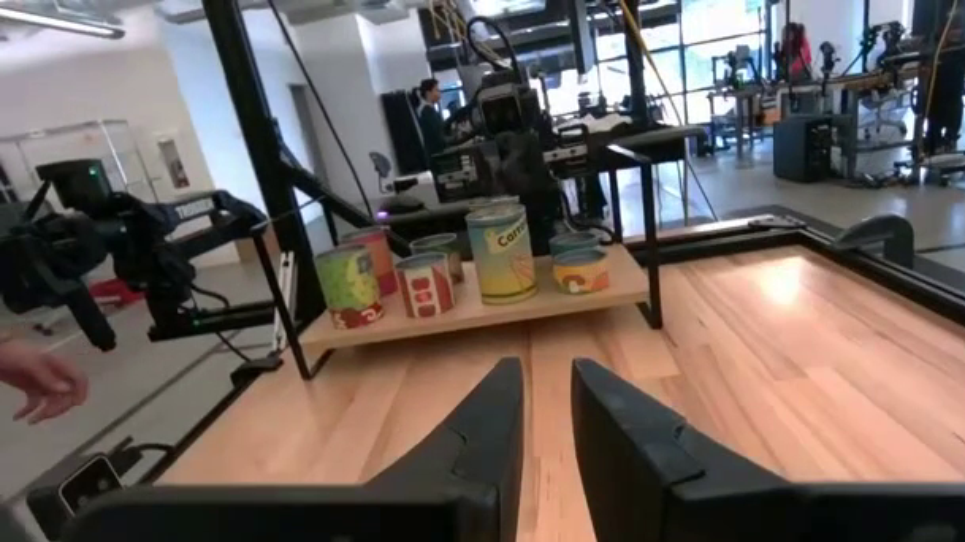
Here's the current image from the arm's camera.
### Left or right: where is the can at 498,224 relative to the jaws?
Left.

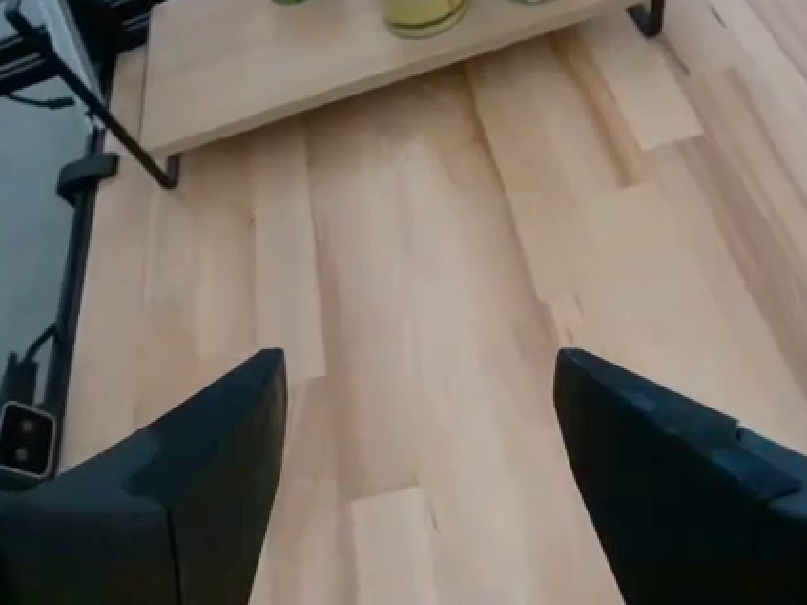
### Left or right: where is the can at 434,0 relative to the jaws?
Right.

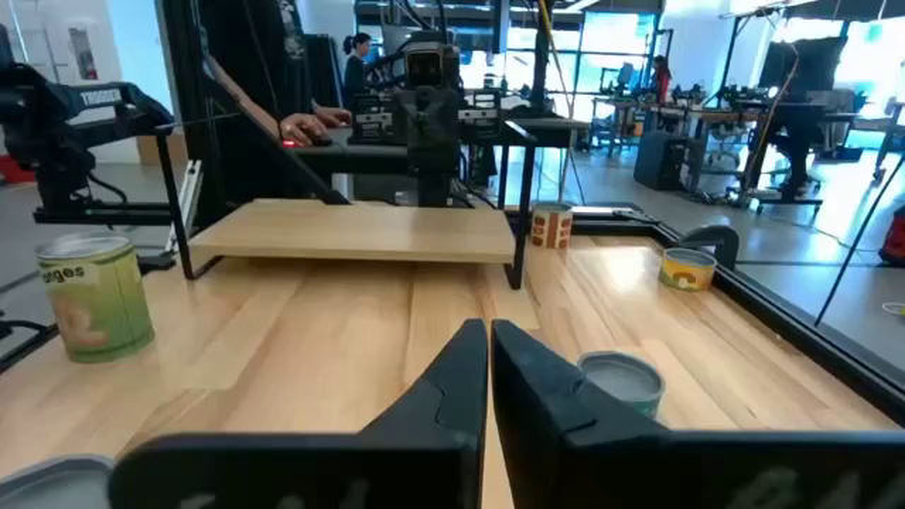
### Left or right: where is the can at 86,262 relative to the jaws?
Left.

